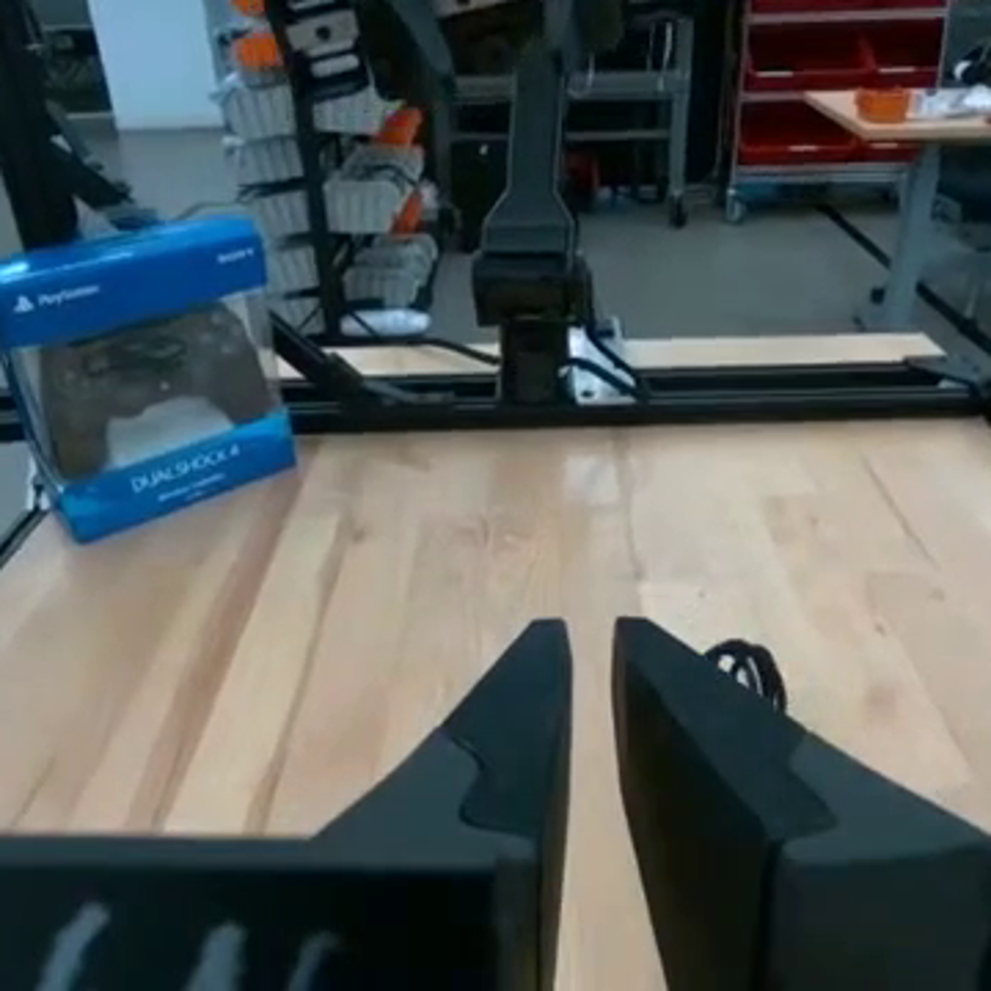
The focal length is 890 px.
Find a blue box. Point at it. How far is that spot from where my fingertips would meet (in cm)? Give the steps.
Where the fingertips would meet: at (583, 650), depth ~ 10.9 cm
Blue box: at (125, 315), depth ~ 55.6 cm
Forward = object depth - fingertip depth = 55.6 - 10.9 = 44.7 cm
Right of the fingertips ~ -24.4 cm
Down from the fingertips ~ -13.4 cm
Total distance = sqrt(forward**2 + right**2 + down**2) = sqrt(44.7**2 + (-24.4)**2 + (-13.4)**2) = 52.7 cm
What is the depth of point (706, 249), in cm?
375.1
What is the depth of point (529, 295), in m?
0.67
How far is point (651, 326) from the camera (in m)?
3.00
